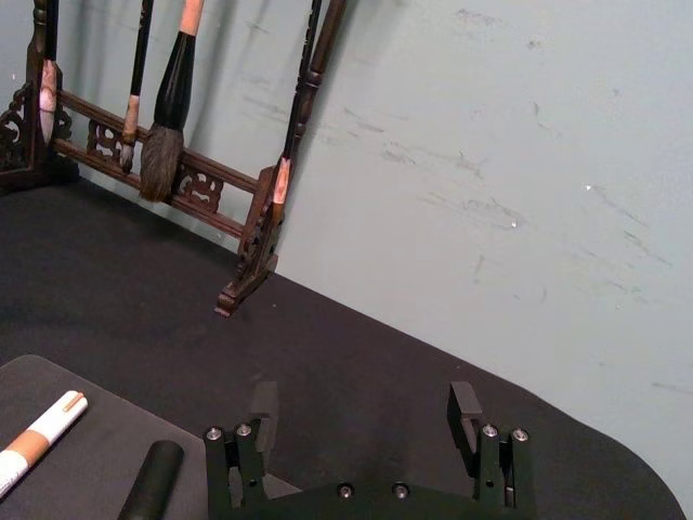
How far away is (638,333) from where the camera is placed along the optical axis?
363mm

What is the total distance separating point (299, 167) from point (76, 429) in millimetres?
272

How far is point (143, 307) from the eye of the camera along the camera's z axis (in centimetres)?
34.0

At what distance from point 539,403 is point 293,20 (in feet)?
1.356

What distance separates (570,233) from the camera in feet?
1.156

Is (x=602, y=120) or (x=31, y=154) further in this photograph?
(x=31, y=154)

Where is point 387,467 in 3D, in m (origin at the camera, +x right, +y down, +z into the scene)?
(0.029, 0.140, 0.286)

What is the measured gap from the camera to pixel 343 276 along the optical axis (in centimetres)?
43.2

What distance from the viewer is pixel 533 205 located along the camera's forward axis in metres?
0.354

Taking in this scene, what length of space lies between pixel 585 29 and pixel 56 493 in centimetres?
43.0

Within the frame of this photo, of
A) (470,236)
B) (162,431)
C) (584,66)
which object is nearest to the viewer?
(162,431)

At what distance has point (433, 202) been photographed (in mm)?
378

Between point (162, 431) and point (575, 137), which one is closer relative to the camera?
point (162, 431)

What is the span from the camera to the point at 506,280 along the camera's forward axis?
1.254 feet

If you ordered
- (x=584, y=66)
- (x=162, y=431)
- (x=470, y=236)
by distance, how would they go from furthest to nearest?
1. (x=470, y=236)
2. (x=584, y=66)
3. (x=162, y=431)

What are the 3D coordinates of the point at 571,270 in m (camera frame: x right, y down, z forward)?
(0.194, 0.009, 0.362)

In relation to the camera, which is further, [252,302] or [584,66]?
[252,302]

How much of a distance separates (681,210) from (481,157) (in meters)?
0.154

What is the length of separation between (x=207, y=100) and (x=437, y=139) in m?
0.223

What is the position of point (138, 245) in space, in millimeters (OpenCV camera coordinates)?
(-199, -14, 409)

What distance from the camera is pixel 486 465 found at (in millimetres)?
129

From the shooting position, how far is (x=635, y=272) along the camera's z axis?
0.347 m

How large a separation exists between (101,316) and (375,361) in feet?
0.732
